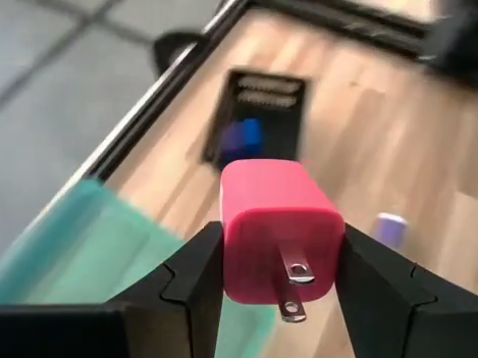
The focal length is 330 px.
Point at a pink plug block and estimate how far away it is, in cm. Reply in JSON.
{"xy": [281, 218], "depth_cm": 8.6}
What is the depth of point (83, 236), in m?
0.398
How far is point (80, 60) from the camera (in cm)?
166.0
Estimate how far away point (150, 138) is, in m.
0.462
